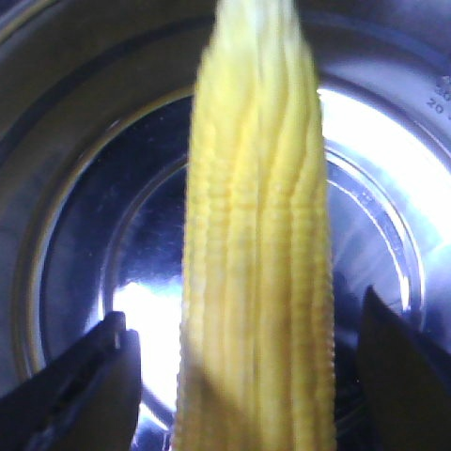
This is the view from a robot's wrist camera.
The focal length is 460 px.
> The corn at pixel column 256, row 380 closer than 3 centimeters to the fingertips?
yes
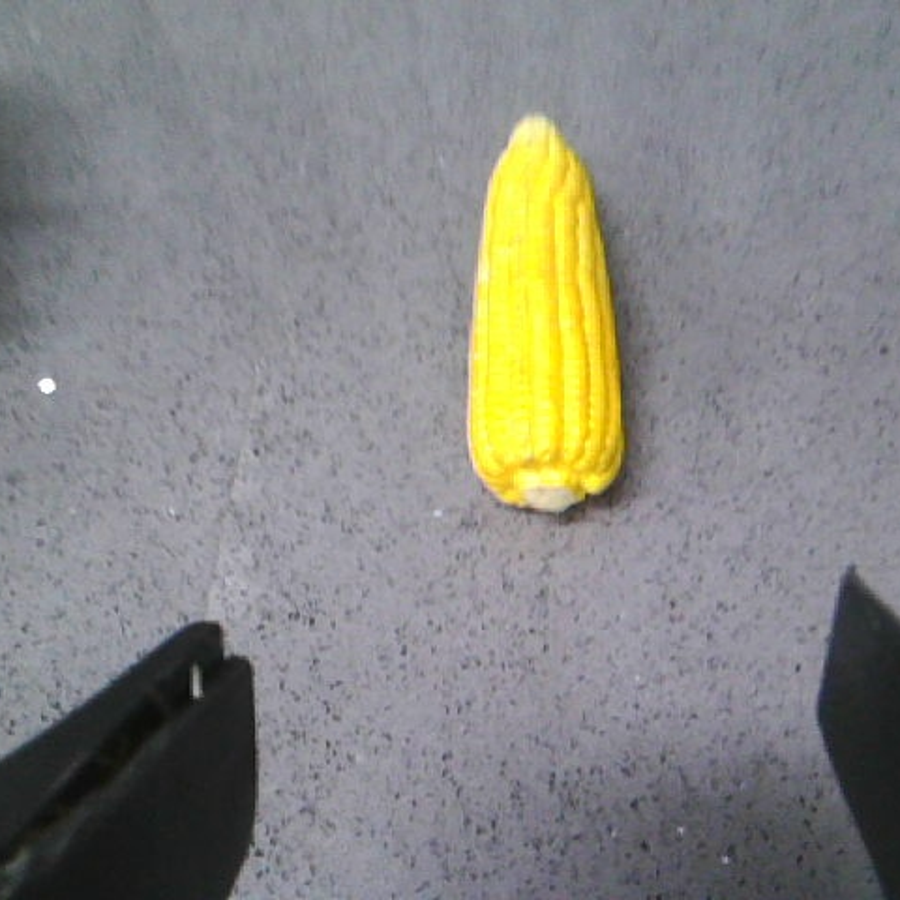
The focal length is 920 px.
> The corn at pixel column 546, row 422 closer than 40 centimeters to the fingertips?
yes
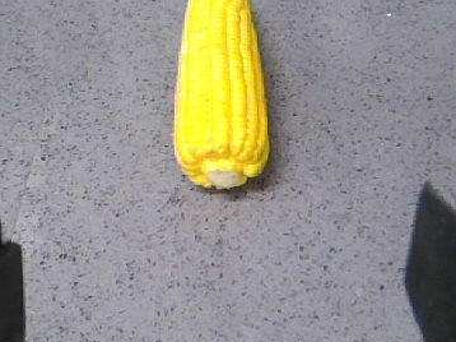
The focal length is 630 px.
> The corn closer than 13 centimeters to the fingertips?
no
